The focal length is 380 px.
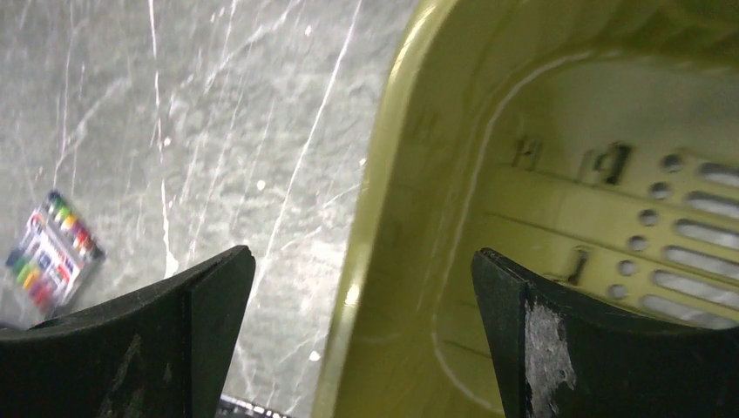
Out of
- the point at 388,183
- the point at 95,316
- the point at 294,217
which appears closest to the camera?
the point at 95,316

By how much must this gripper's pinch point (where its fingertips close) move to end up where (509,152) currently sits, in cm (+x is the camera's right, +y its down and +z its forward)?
(8.7, -5.2, 8.2)

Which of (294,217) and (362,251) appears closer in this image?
(362,251)

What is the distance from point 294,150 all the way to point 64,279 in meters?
0.346

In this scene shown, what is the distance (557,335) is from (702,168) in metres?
0.189

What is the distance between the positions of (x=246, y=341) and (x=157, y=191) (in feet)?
0.569

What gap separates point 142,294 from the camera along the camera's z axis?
9.9cm

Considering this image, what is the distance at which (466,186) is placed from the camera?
240mm

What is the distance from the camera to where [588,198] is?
0.222 metres

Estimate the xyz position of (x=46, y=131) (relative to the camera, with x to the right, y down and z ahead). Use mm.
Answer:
(-370, -85, 420)

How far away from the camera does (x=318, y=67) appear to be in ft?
0.955

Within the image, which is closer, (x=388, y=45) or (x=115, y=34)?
(x=388, y=45)

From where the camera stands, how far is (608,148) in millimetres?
214

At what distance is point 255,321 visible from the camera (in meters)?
0.358

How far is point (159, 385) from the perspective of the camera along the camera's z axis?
0.084 metres

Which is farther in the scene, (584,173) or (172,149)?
(172,149)

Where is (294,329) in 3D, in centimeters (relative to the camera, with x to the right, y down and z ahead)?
(-7.4, 11.1, 34.3)

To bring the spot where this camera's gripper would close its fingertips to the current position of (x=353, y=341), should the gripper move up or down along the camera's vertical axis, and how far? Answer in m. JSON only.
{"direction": "down", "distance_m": 0.025}

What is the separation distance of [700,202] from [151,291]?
0.851 ft

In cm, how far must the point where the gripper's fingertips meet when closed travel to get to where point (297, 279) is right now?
19.9

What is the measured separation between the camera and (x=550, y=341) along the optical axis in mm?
82

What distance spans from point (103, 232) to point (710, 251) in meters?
0.530

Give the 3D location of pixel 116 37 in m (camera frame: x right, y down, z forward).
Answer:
(-0.250, -0.163, 0.360)

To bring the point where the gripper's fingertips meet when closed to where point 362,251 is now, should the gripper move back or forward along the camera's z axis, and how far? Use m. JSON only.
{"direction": "back", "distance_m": 0.038}

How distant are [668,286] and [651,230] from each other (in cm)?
3.5

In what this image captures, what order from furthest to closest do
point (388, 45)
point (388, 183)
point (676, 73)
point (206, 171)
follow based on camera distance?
point (206, 171) > point (388, 45) > point (676, 73) > point (388, 183)

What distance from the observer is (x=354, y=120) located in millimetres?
288
